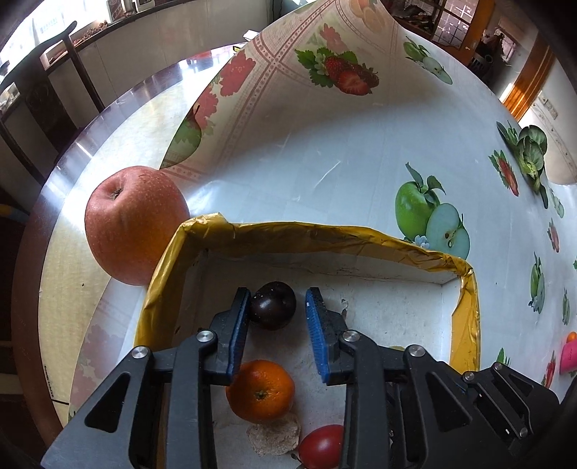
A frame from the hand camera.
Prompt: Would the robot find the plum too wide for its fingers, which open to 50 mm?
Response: Nope

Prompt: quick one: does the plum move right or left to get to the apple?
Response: Left

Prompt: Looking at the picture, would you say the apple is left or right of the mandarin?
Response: Left

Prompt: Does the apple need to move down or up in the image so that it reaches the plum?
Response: Down

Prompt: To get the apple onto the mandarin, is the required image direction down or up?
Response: Down

